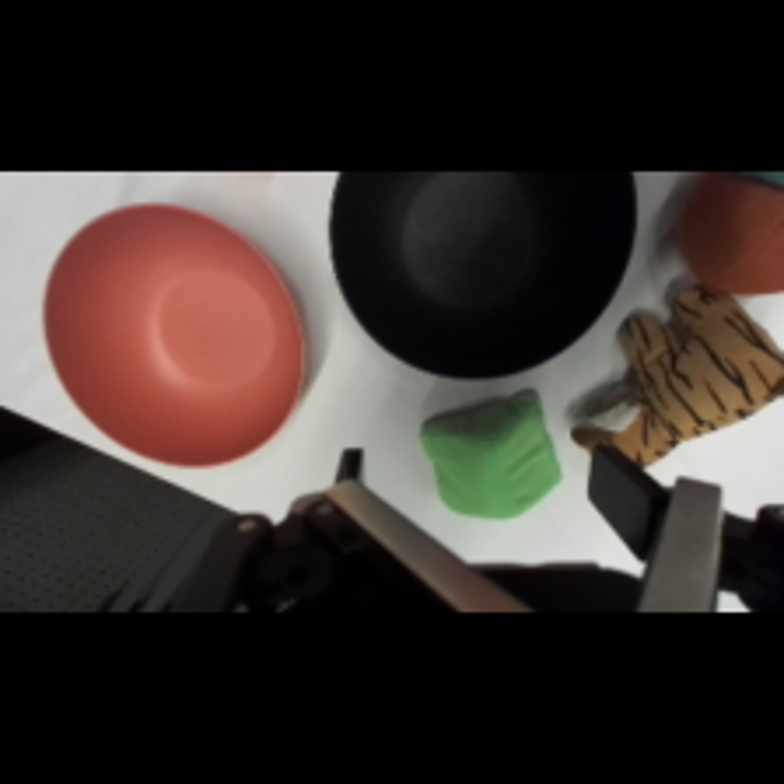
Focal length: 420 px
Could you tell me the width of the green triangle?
A grasp on the green triangle requires a jaw opening of about 94 mm.
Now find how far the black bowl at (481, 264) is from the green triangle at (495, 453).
A string stretched from the green triangle to the black bowl at (481, 264) would measure 137 mm.
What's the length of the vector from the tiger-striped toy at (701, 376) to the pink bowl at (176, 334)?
The straight-line distance between the tiger-striped toy and the pink bowl at (176, 334) is 372 mm.
